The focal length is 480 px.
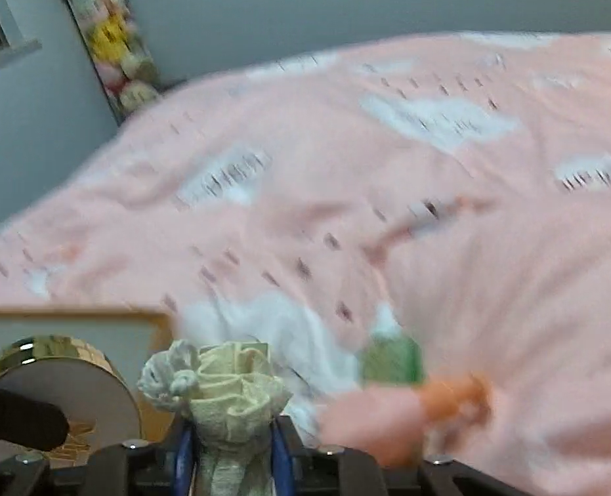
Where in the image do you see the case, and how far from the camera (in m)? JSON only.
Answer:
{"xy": [112, 320], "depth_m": 0.359}

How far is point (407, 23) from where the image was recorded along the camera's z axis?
1892 millimetres

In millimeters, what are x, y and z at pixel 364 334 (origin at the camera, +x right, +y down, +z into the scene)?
(50, 71, 404)

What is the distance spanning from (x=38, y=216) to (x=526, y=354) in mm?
831

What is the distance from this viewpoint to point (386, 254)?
1.438ft

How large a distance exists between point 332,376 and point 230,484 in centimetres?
27.2

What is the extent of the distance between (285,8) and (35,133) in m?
1.171

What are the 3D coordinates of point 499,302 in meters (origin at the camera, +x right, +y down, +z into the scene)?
(0.133, 0.034, 0.317)

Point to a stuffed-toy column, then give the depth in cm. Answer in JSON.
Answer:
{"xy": [105, 12], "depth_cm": 191.2}

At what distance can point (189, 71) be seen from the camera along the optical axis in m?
2.208

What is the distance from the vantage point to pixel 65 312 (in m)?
0.359

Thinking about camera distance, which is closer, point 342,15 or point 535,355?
point 535,355

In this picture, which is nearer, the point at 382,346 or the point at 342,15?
the point at 382,346

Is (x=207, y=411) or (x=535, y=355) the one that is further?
(x=535, y=355)

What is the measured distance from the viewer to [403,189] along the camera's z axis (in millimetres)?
574

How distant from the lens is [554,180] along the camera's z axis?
21.66 inches

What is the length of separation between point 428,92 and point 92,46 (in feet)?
5.985

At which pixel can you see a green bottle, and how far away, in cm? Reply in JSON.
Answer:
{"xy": [391, 359], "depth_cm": 35.5}

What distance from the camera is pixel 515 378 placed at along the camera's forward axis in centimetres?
26.5

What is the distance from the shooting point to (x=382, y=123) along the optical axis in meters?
0.672

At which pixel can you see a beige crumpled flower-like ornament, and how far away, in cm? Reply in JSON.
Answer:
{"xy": [227, 392], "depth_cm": 13.1}
